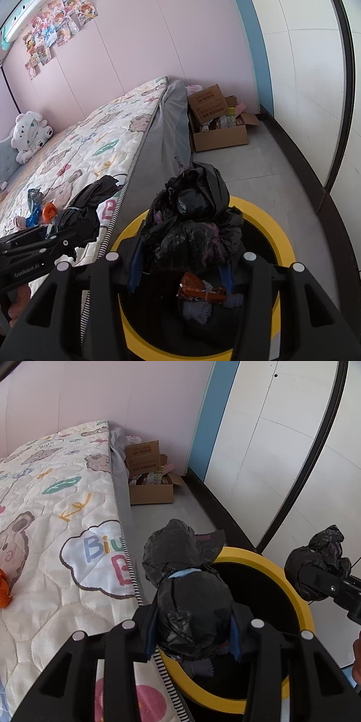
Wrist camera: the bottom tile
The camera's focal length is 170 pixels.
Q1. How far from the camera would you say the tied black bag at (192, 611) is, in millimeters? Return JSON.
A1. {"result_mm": 80}

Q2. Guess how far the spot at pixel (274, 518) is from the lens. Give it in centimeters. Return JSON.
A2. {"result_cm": 71.2}

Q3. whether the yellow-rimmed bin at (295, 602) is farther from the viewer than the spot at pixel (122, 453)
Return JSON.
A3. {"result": false}

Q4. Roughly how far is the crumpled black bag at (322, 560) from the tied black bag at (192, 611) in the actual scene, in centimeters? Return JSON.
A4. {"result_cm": 13.2}

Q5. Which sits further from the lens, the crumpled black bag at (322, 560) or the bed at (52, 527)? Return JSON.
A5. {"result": "bed"}

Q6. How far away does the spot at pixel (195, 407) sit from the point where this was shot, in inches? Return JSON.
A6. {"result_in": 45.4}

